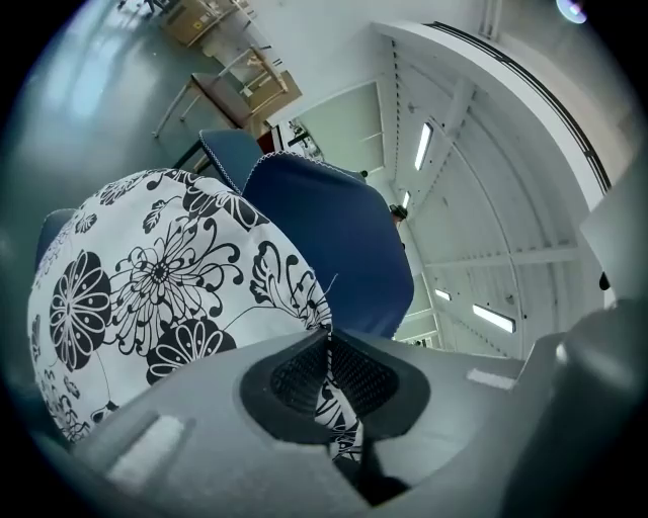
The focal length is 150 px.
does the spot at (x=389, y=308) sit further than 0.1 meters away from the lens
yes
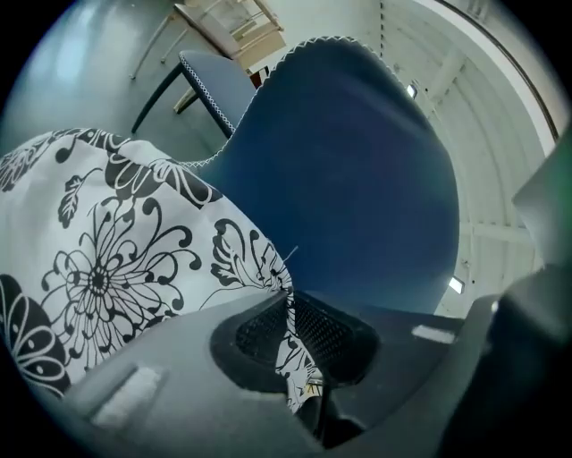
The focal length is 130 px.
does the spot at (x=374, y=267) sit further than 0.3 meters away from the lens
no
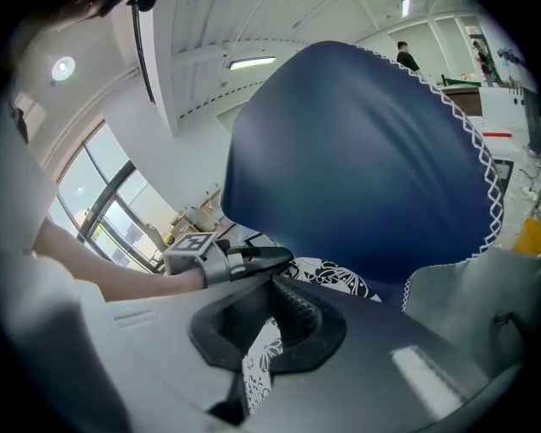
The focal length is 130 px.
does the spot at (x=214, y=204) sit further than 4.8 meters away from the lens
no
